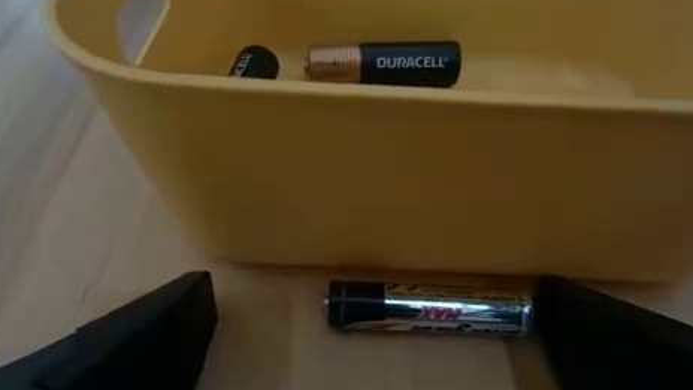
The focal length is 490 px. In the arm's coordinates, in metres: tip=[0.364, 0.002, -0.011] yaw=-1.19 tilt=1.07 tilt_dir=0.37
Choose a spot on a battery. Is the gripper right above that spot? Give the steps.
Battery: at (369, 305)
Where the gripper would land: (372, 295)
Gap right in the image ≈ -0.002 m
Gap up in the image ≈ -0.008 m
Image right, in the arm's axes = (cos(yaw), sin(yaw)) = (cos(-1.19), sin(-1.19)) = (0.372, -0.928)
Image up, in the arm's axes = (-sin(yaw), cos(yaw)) = (0.928, 0.372)
Move = gap right × image right + gap up × image up = -0.002 × (0.372, -0.928) + (-0.008) × (0.928, 0.372) = (-0.008, -0.001) m
Goal = tip + move = (0.364, 0.002) + (-0.008, -0.001) = (0.356, 0.001) m
Length of the move = √((-0.008)² + (-0.001)²) = 0.008 m
Lined up (within 0.02 m)? 0.008 < 0.02, so yes
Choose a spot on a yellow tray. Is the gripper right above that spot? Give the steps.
Yellow tray: at (601, 162)
Where the gripper would land: (372, 295)
Gap right in the image ≈ 0.029 m
Gap up in the image ≈ -0.006 m (measured in the arm's xy plane; from this camera angle, the point appears above the landing spot)
Image right, in the arm's axes = (cos(yaw), sin(yaw)) = (cos(-1.19), sin(-1.19)) = (0.372, -0.928)
Image up, in the arm's axes = (-sin(yaw), cos(yaw)) = (0.928, 0.372)
Move = gap right × image right + gap up × image up = 0.029 × (0.372, -0.928) + (-0.006) × (0.928, 0.372) = (0.005, -0.029) m
Goal = tip + move = (0.364, 0.002) + (0.005, -0.029) = (0.369, -0.027) m
Length of the move = √(0.005² + (-0.029)²) = 0.029 m
Lined up (within 0.02 m)? 0.029 ≥ 0.02, so no
